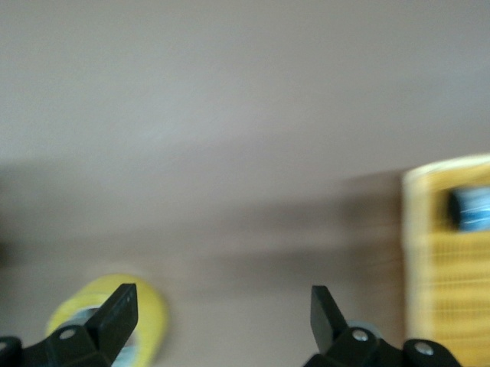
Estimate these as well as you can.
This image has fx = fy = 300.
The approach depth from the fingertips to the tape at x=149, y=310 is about 16.2 cm.
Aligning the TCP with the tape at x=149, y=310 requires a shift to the left.
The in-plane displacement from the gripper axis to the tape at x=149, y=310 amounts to 9.8 cm left and 10.3 cm down.
